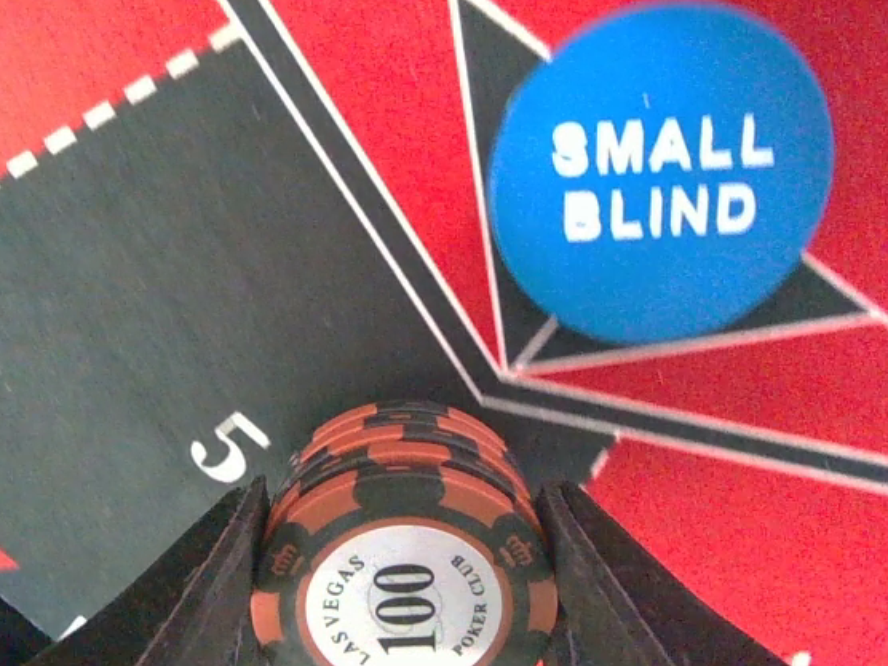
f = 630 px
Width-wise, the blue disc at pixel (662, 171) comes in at 4.9 centimeters.
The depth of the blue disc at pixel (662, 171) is 8.9 centimeters.
